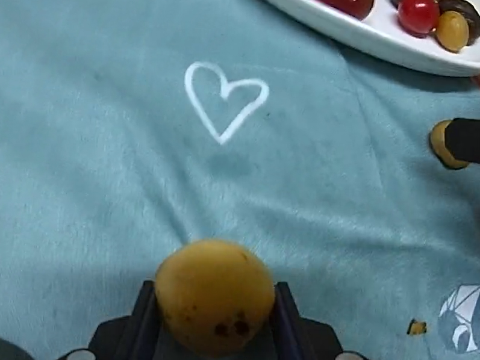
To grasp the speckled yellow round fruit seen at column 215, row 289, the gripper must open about four centimetres.
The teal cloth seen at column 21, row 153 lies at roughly fifteen centimetres from the camera.
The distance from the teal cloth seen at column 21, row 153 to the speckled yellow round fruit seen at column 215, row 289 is eleven centimetres.
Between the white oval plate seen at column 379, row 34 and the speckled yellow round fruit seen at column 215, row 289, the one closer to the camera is the speckled yellow round fruit.
